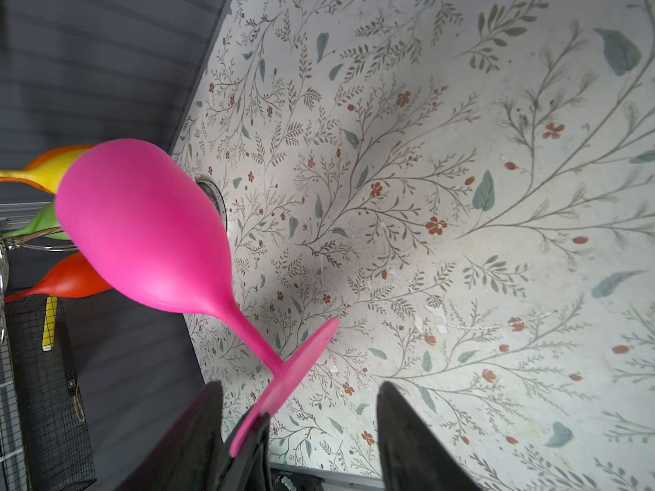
Prompt: Compared to pixel (378, 115), how much farther from the lens is pixel (23, 148)? Measure in centimeters. Round it. Use a full sentence.
Response: Pixel (23, 148) is more remote from the camera than pixel (378, 115) by 19 cm.

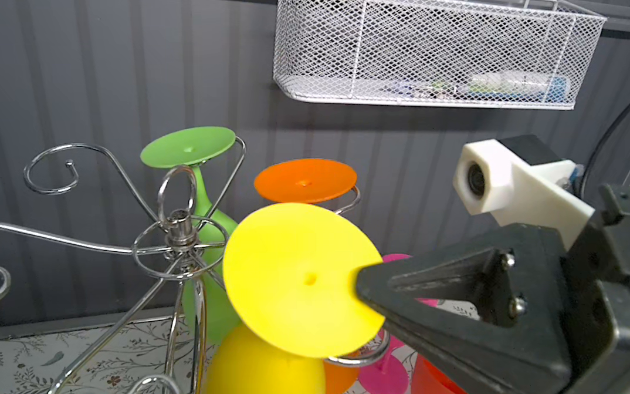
Prompt: Compared to pixel (547, 390), how much farther from the lens is pixel (83, 329)? Measure in centimeters. Round it. Use a full sentence.
Response: Pixel (83, 329) is more remote from the camera than pixel (547, 390) by 42 cm.

